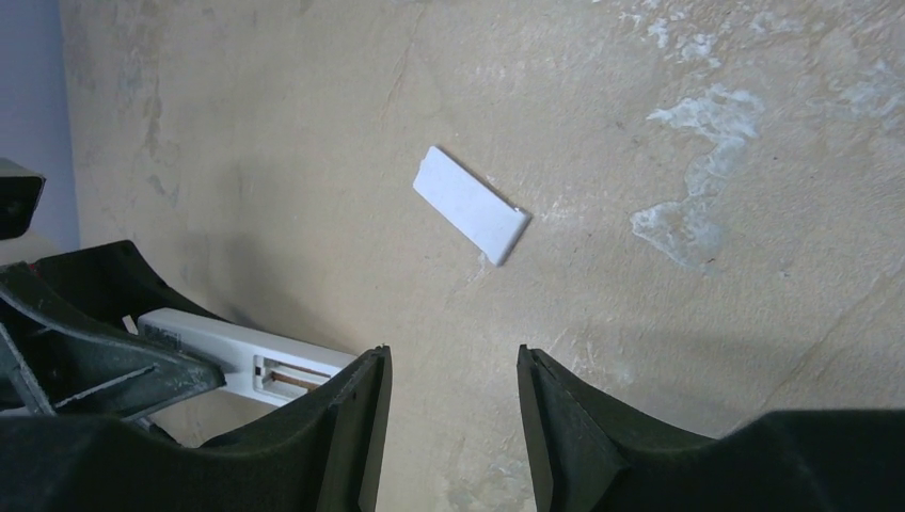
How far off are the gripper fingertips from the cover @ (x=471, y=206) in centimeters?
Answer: Approx. 8.0 centimeters
